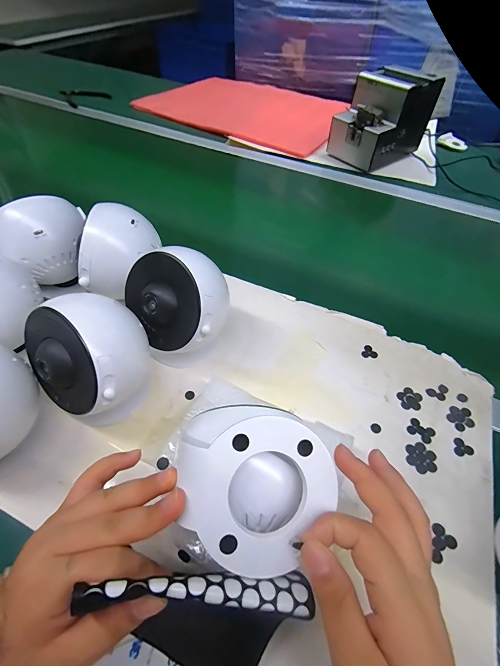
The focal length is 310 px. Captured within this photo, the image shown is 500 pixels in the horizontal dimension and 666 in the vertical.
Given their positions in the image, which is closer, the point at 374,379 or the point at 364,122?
the point at 374,379

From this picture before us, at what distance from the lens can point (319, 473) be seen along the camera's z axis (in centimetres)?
18.8

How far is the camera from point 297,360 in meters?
0.373

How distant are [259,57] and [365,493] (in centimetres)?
122.8

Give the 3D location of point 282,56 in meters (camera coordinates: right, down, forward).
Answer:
(0.098, -0.826, 0.932)

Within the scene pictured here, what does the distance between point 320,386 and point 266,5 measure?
3.580ft

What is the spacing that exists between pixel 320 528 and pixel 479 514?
20.6 cm

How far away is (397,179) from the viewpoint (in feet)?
2.216

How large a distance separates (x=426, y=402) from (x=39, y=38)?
2128mm

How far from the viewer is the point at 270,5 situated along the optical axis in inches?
33.84

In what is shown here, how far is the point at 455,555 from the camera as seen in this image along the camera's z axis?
0.849ft

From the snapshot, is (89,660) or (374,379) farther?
(374,379)

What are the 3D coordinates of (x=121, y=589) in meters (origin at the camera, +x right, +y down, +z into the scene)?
(-0.061, 0.122, 0.148)

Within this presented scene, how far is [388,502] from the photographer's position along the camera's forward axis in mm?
174

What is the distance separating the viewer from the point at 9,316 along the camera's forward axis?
0.303m

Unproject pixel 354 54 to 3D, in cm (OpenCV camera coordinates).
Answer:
(29.3, -77.8, 87.2)

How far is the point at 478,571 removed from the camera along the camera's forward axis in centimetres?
25.3

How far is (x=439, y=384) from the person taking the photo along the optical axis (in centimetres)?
35.5

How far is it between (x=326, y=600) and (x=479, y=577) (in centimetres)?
18.4

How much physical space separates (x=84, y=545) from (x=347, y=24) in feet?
3.888

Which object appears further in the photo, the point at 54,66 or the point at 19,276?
the point at 54,66

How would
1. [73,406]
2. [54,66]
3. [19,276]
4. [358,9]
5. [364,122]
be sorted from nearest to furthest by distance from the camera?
1. [73,406]
2. [19,276]
3. [364,122]
4. [358,9]
5. [54,66]

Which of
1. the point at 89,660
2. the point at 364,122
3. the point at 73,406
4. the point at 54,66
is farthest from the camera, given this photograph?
the point at 54,66
